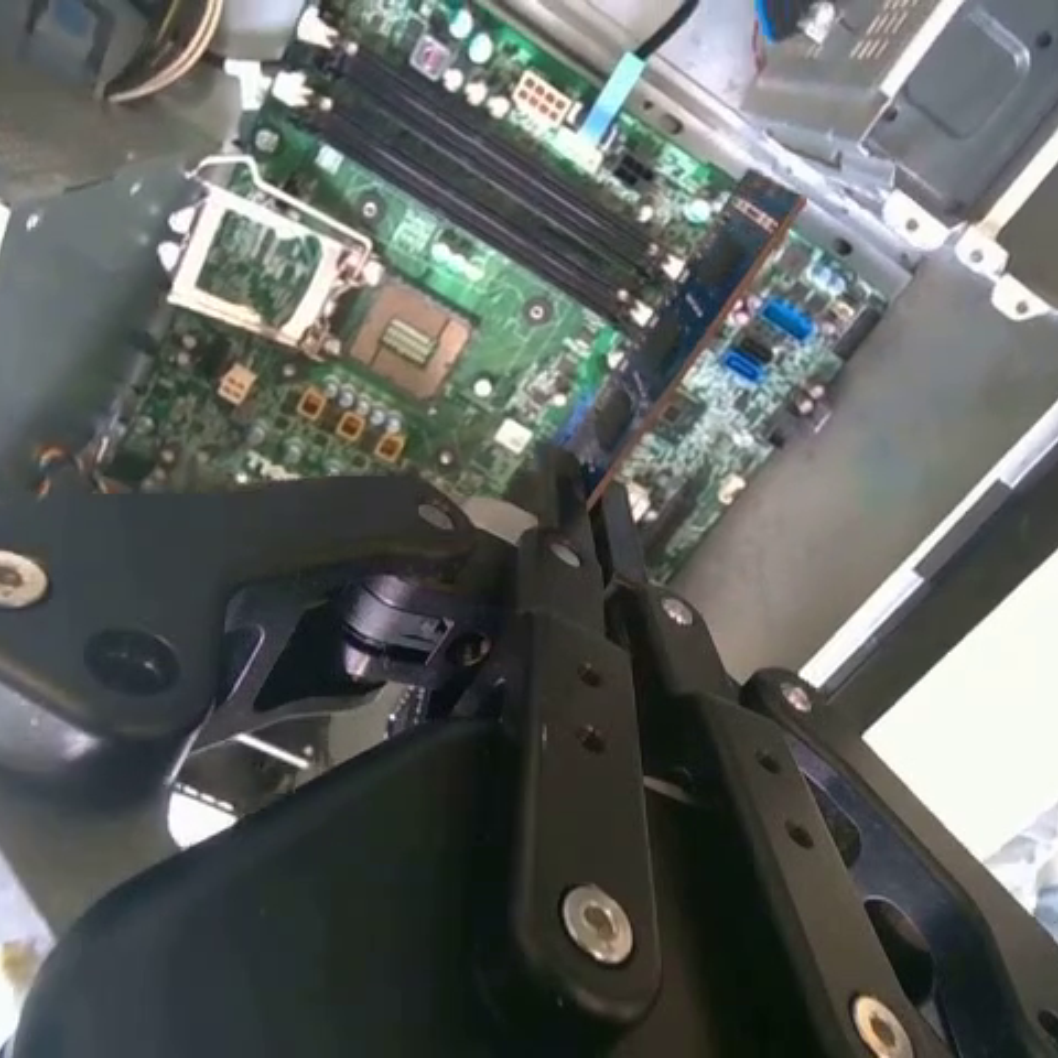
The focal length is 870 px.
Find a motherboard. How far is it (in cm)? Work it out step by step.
Pixel: (446, 270)
Edge pixels: (204, 192), (726, 508)
Size in pixels = sqrt((726 - 204)^2 + (508 - 192)^2) = 610 px
Physical size: about 24.7 cm
Depth = focal length * physical size / size in pixels = 870 * 24.7 / 610 = 35.2 cm
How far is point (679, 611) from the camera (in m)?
0.126
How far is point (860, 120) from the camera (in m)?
0.207
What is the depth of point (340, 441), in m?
0.380
